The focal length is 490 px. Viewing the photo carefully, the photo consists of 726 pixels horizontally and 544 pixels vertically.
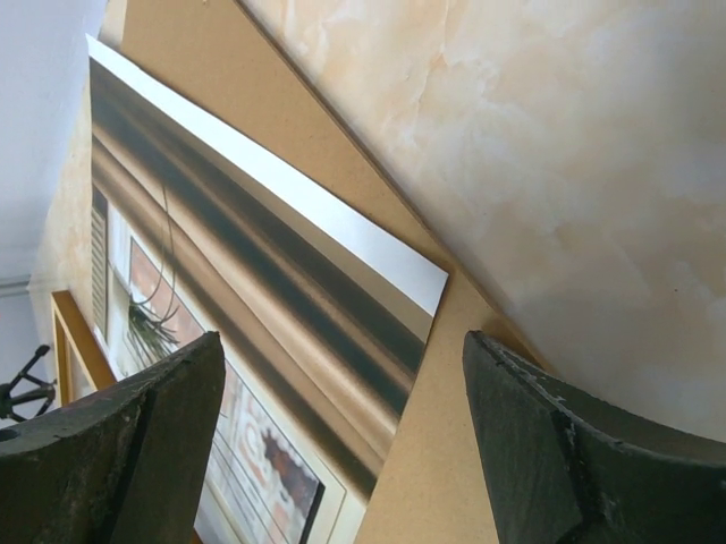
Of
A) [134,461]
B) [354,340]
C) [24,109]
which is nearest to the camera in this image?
[134,461]

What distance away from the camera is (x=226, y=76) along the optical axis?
0.242 meters

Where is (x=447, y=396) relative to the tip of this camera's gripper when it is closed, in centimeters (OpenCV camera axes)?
(3.4, 2.0, 1.6)

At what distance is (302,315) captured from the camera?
220 millimetres

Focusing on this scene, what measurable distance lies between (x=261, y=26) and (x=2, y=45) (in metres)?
0.333

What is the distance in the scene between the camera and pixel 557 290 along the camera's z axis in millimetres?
132

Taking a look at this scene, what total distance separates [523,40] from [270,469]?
0.236 metres

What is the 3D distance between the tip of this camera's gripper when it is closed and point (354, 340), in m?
0.048

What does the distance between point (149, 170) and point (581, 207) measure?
299mm

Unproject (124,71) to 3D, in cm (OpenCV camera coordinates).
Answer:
(-16.8, -14.1, 34.2)

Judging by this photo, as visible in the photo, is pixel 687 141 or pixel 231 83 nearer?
pixel 687 141

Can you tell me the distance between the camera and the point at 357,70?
17.7cm

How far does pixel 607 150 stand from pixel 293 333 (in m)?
0.155

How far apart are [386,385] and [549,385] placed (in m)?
0.092

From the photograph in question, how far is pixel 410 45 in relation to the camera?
6.23 inches

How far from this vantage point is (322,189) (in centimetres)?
19.8

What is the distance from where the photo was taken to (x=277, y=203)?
0.222m

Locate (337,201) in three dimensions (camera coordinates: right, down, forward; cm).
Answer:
(-1.0, -2.8, 19.2)

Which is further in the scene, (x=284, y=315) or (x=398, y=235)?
(x=284, y=315)

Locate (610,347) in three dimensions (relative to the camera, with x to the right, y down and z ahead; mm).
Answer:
(62, 19, 124)

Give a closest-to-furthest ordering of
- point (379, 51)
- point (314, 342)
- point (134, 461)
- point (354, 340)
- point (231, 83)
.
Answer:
point (134, 461) → point (379, 51) → point (354, 340) → point (314, 342) → point (231, 83)

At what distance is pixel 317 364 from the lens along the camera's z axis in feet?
0.717

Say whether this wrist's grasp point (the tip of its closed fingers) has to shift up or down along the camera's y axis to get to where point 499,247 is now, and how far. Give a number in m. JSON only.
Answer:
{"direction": "up", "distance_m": 0.029}

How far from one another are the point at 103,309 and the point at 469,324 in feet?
1.454

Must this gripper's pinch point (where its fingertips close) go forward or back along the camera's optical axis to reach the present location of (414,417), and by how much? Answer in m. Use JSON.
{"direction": "forward", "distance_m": 0.029}

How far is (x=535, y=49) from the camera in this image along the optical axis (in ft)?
0.419
